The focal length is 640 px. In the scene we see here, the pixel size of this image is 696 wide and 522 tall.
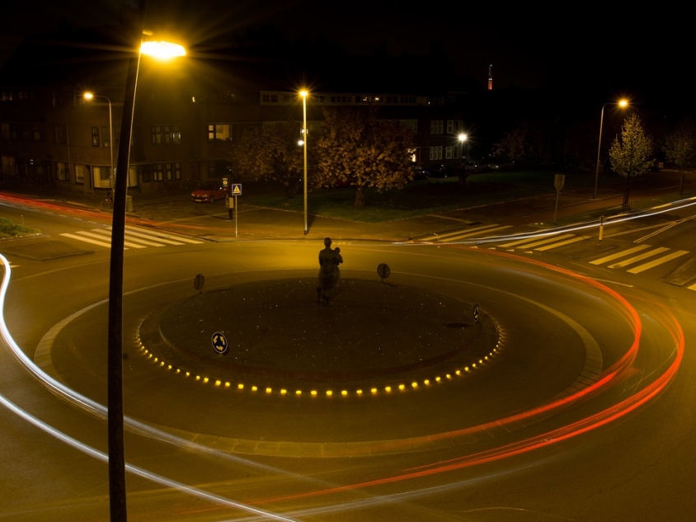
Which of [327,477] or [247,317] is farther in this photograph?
[247,317]

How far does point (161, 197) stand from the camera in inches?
1820

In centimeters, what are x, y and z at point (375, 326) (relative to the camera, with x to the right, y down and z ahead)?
(71, 171, 1650)

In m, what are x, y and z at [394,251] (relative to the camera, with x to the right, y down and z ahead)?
(2.07, -0.44, 28.48)

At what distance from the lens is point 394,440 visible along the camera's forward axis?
11.4 m

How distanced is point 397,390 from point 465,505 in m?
4.22

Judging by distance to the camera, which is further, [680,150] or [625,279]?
[680,150]

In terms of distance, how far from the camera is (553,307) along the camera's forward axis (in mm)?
20122

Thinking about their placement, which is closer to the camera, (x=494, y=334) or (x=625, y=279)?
(x=494, y=334)

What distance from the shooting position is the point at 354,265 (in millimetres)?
25239

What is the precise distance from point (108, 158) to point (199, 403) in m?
37.4

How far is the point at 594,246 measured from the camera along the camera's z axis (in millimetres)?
29823

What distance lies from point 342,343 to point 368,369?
5.34 feet

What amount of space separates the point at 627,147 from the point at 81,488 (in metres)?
42.2

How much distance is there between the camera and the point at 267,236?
31.8m

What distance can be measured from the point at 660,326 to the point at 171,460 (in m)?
14.4

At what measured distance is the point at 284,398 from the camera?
42.6 feet

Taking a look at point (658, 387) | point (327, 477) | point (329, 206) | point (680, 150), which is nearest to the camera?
point (327, 477)

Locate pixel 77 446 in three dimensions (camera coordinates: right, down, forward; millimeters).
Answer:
(-4732, 3241, 10891)

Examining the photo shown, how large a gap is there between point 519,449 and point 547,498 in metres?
1.56

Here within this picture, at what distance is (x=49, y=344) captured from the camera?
15907mm

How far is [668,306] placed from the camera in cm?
2059

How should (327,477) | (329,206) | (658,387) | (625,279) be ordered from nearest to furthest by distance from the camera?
(327,477)
(658,387)
(625,279)
(329,206)
